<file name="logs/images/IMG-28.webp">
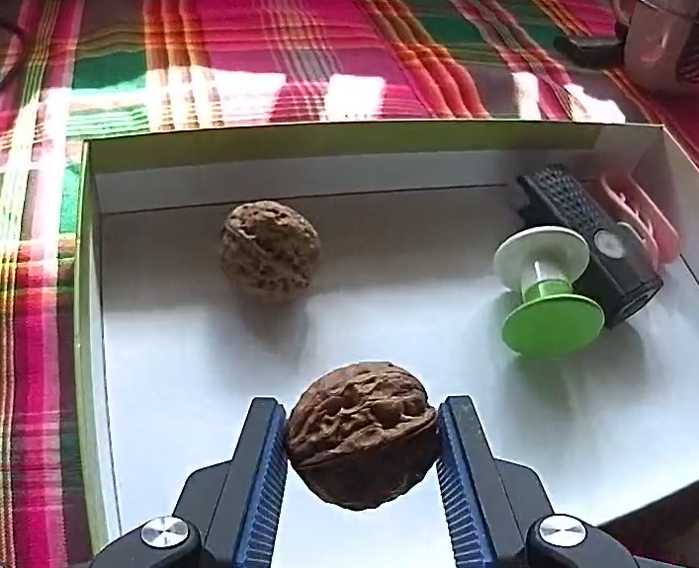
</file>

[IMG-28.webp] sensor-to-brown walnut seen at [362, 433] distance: 110 mm
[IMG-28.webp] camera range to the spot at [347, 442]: 110 mm
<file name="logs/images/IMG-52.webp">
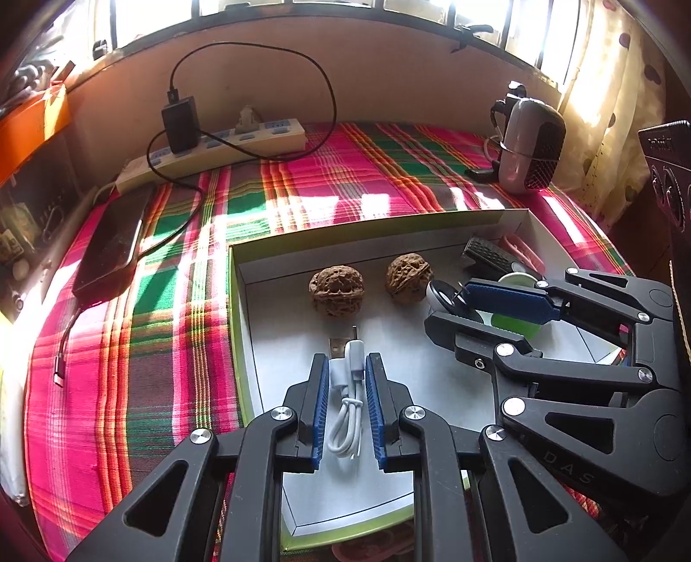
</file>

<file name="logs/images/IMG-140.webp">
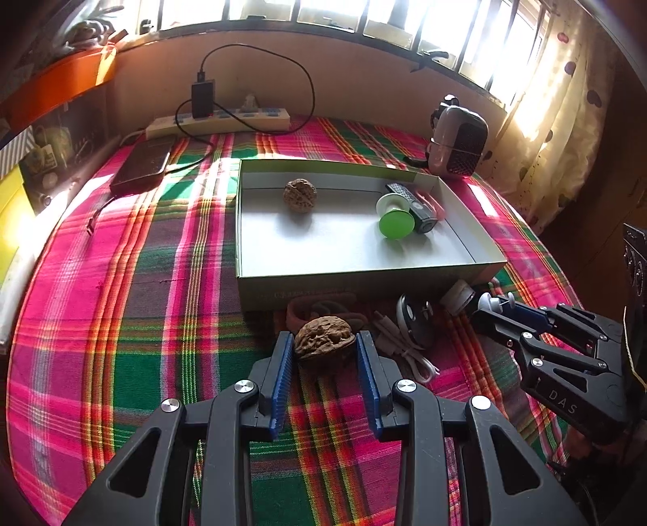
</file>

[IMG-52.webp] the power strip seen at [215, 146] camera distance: 255 mm
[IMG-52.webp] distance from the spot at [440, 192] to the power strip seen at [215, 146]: 262 mm
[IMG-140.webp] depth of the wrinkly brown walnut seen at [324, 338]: 110 mm
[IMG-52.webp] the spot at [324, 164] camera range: 275 mm
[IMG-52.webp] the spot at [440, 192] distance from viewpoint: 248 mm
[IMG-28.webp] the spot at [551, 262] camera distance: 194 mm
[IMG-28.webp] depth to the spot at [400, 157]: 220 mm
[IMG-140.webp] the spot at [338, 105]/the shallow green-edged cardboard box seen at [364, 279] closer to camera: the shallow green-edged cardboard box seen at [364, 279]
